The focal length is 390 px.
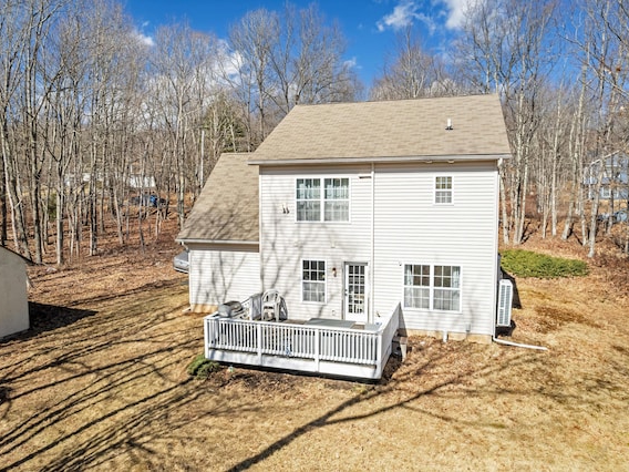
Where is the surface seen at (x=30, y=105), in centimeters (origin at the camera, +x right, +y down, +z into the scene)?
(-1479, -678, 2051)

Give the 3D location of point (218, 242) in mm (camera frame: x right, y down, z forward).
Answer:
(-3170, 201, 12932)

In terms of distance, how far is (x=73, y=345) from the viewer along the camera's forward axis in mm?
11792

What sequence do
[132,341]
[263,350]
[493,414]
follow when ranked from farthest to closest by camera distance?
1. [132,341]
2. [263,350]
3. [493,414]

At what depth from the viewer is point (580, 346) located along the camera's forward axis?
10.4 metres

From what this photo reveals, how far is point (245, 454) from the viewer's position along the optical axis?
678cm

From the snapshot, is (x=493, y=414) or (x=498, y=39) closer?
(x=493, y=414)

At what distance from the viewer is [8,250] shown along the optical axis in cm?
1266

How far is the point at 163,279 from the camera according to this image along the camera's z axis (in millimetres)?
19100

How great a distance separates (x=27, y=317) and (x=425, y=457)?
13.4 meters

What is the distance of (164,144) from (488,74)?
81.6 ft

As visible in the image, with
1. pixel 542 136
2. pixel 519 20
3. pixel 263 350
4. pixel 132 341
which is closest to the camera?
pixel 263 350

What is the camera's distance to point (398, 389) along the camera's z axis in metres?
8.60

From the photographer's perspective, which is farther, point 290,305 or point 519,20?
point 519,20

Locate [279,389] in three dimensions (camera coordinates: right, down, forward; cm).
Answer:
(-79, 349, 887)

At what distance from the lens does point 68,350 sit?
1144 centimetres

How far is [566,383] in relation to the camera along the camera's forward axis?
335 inches

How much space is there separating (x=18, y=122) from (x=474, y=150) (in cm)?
2413

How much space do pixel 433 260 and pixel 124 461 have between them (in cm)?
829

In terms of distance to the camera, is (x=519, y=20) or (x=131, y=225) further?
(x=131, y=225)

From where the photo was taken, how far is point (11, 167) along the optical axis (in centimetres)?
2042

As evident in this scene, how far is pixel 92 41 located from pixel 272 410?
2342 cm

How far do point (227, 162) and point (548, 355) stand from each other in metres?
12.9
